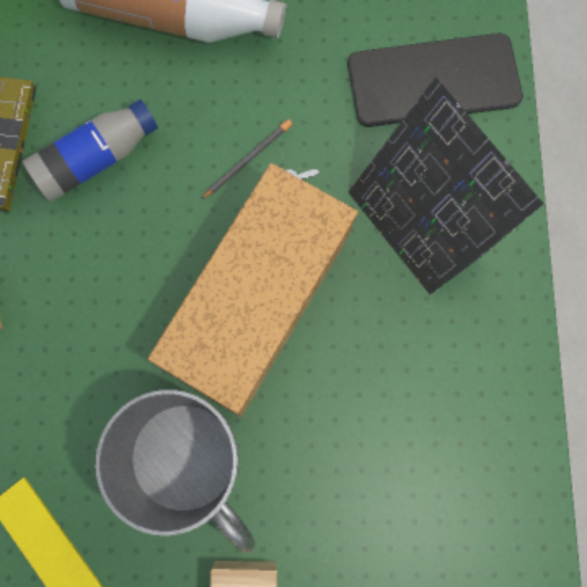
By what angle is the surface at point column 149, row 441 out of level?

1°

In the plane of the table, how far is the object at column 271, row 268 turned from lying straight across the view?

60°

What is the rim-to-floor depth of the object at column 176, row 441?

4.2 inches

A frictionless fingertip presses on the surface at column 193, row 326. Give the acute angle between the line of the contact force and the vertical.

0°

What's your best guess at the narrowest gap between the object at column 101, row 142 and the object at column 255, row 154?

2.7 inches

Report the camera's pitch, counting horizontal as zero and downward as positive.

78°

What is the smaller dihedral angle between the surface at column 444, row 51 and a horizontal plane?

0°

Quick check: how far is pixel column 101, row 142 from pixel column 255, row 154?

5.3 inches

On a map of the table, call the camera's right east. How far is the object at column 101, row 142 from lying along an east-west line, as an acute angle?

34°

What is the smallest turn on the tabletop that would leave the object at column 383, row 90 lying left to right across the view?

8°

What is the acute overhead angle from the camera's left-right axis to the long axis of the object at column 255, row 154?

43°

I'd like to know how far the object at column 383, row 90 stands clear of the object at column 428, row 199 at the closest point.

1.2 inches

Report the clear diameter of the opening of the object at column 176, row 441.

3.6 inches

